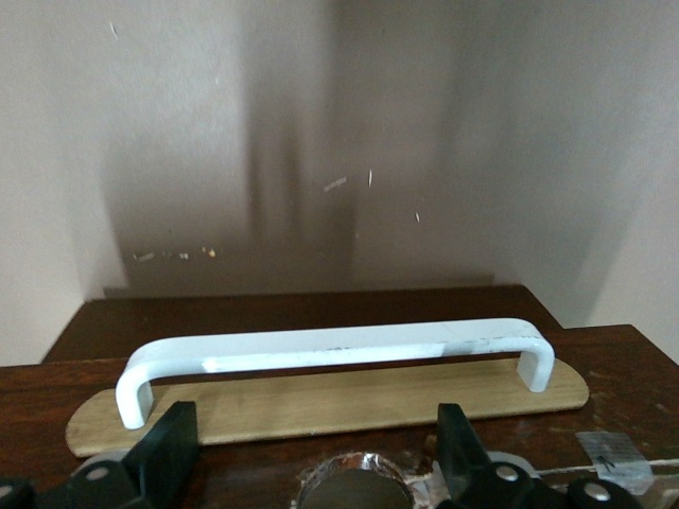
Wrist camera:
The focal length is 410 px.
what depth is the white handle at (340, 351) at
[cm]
14.9 centimetres
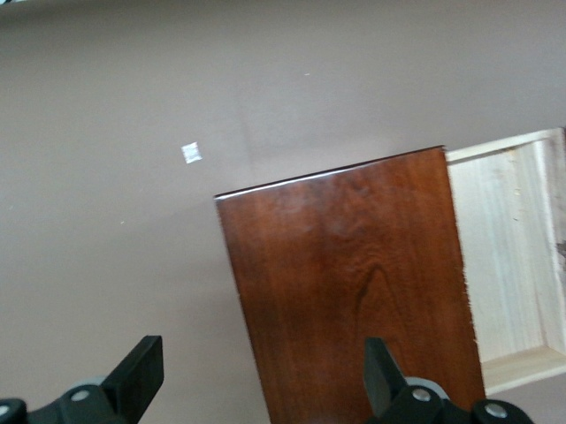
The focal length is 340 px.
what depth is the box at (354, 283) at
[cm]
38.1 centimetres
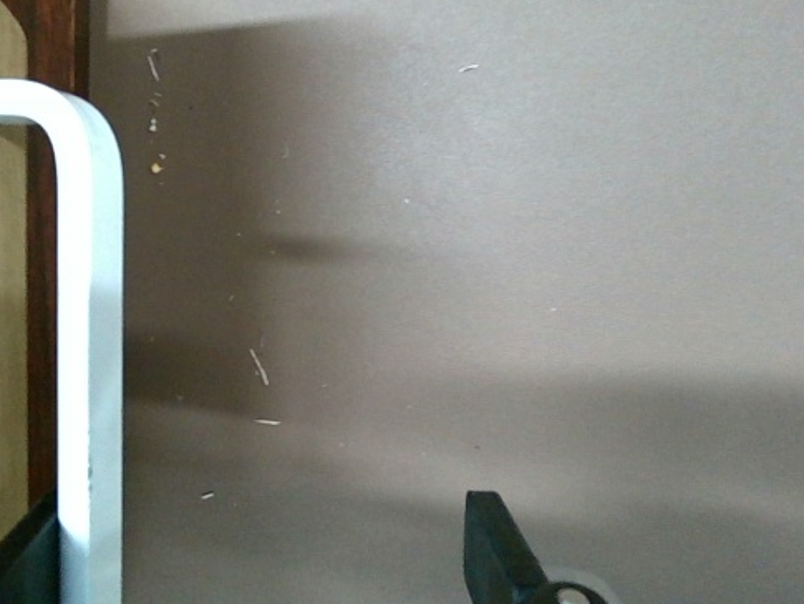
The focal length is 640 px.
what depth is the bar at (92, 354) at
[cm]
12.9 centimetres
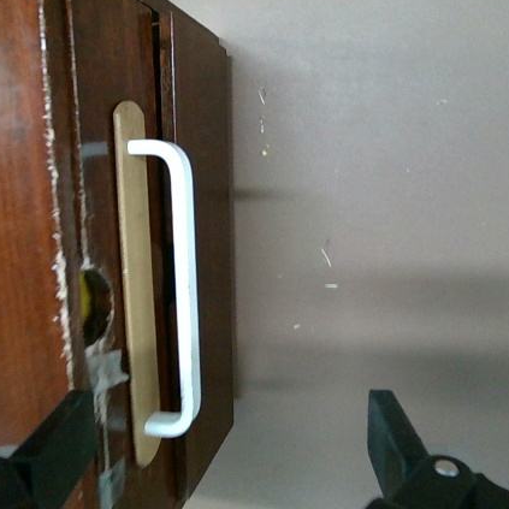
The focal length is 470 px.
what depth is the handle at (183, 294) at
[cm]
24.5 centimetres
